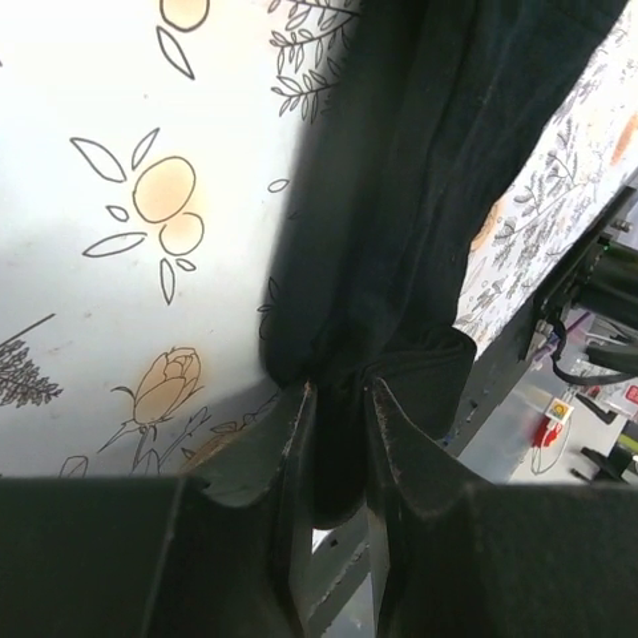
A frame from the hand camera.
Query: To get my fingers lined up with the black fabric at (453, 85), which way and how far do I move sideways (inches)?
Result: Around 1 in right.
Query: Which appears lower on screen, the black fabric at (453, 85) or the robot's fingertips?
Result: The robot's fingertips are lower in the camera image.
